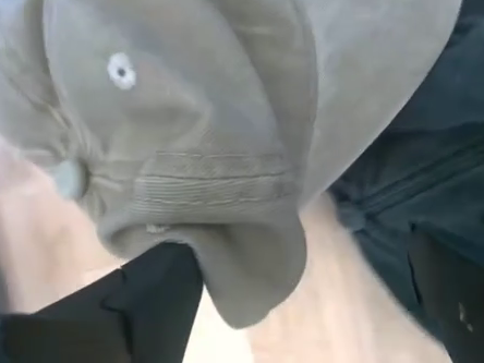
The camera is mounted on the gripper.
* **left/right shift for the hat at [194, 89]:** left 2.9 centimeters
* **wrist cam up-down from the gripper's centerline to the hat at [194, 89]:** up 4.4 centimeters
